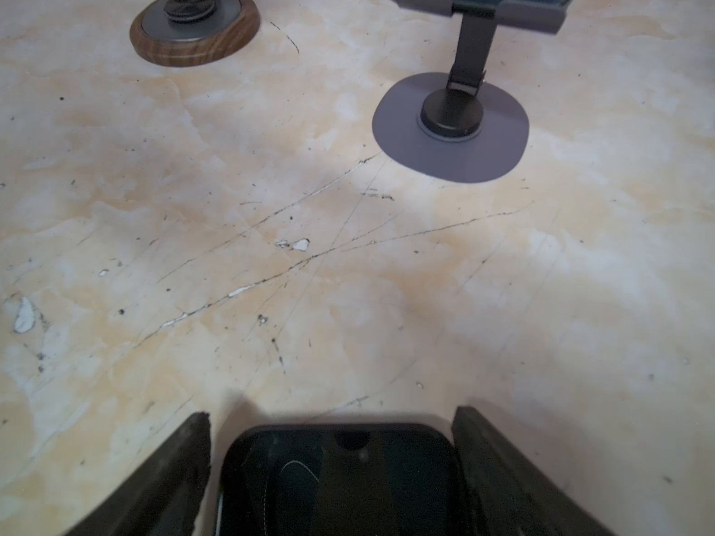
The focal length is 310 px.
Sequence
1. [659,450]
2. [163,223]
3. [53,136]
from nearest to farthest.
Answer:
[659,450], [163,223], [53,136]

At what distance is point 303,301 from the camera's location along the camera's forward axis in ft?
0.412

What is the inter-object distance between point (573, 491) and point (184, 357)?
0.449 feet

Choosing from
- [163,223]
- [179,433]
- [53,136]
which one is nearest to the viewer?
[179,433]

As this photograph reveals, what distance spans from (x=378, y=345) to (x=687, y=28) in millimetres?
300

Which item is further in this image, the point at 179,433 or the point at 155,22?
the point at 155,22

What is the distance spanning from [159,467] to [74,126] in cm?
20.3

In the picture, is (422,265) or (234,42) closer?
(422,265)

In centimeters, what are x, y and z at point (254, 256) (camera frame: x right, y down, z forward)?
(-4.7, -0.5, 13.4)

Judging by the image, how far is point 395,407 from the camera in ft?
0.359

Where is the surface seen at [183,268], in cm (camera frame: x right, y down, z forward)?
(-7.8, 0.0, 13.0)

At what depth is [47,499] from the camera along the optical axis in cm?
9.2

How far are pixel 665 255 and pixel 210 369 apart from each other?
192 mm

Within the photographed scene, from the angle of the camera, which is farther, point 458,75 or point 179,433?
point 458,75

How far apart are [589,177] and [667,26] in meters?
0.164

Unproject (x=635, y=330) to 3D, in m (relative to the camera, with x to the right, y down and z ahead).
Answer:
(0.104, 0.022, 0.126)

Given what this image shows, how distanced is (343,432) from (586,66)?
24.6 centimetres

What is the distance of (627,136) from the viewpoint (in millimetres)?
174

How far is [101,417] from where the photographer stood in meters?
0.103

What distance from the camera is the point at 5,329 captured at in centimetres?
11.4

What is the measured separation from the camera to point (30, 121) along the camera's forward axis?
170mm

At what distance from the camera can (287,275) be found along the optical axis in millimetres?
130

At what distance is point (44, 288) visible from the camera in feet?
0.402
